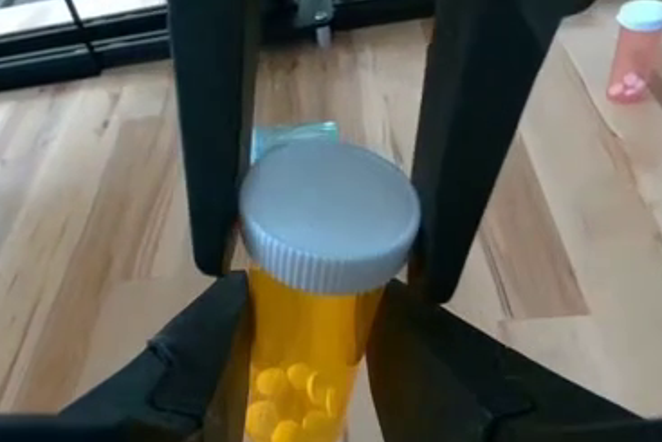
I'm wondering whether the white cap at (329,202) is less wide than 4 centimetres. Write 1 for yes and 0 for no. 1
